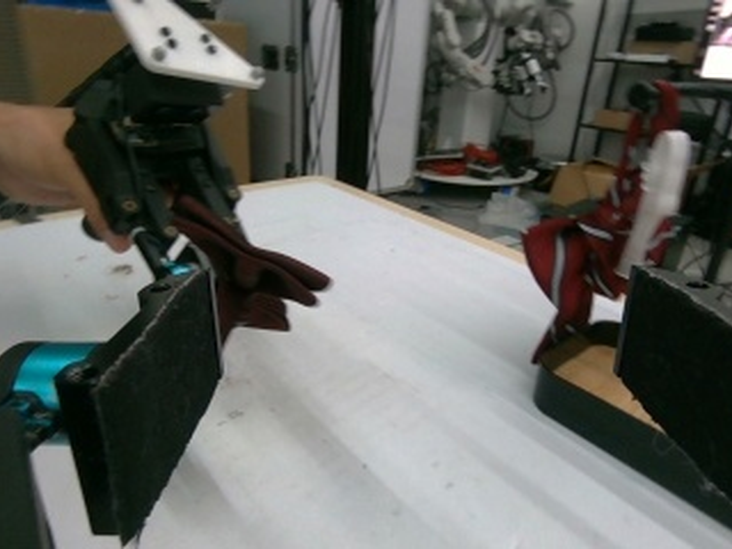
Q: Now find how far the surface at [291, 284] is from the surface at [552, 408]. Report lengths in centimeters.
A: Just about 18cm.
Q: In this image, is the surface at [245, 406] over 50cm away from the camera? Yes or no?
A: No
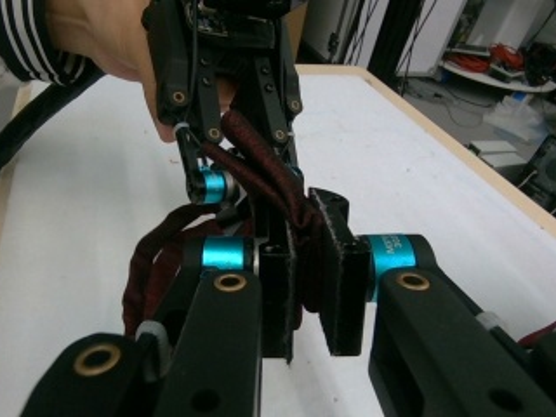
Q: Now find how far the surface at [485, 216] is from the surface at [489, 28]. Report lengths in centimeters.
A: Just about 274cm.
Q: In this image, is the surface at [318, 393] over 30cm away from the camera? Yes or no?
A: No
